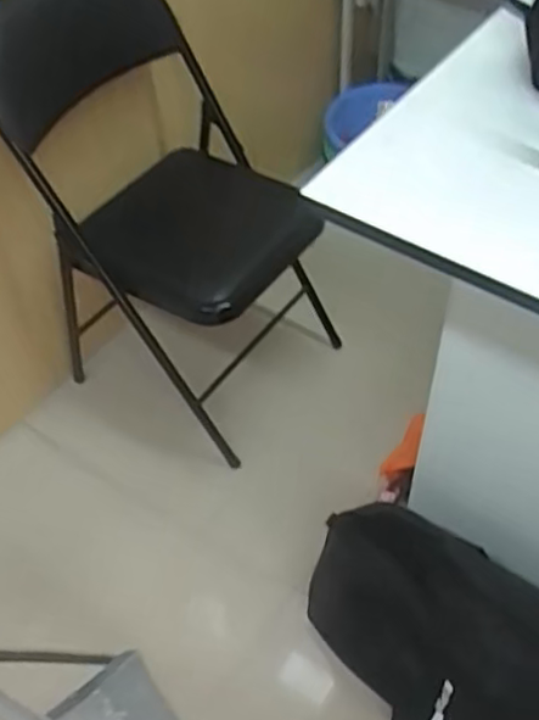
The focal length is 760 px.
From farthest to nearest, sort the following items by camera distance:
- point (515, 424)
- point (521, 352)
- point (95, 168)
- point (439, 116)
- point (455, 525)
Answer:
1. point (95, 168)
2. point (455, 525)
3. point (515, 424)
4. point (521, 352)
5. point (439, 116)

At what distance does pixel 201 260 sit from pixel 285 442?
1.546 feet

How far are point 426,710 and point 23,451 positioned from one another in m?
0.966

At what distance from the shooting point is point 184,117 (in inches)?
65.86

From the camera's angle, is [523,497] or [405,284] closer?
[523,497]

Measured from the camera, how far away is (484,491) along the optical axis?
1.222 metres

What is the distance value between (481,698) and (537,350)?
20.62 inches

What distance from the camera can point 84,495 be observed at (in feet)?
5.110

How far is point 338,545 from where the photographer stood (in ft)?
4.086

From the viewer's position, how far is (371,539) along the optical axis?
3.894ft

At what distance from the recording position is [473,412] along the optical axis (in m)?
1.138

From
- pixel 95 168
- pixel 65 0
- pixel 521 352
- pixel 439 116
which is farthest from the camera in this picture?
pixel 95 168

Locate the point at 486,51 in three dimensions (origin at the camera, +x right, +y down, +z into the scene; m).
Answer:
(0.259, -0.358, 0.949)

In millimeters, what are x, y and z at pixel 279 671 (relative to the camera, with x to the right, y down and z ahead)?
(15, 567, 1317)

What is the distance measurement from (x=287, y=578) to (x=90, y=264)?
689 millimetres

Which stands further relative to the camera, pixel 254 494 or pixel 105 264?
pixel 254 494

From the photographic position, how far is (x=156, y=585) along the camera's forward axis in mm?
1421

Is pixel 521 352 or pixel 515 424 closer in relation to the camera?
pixel 521 352

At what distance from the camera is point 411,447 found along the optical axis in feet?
5.215

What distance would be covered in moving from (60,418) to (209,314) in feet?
1.672

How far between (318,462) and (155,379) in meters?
0.398

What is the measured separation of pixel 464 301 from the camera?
38.98 inches

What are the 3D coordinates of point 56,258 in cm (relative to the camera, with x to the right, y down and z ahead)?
(-38.9, -17.7, 150.5)
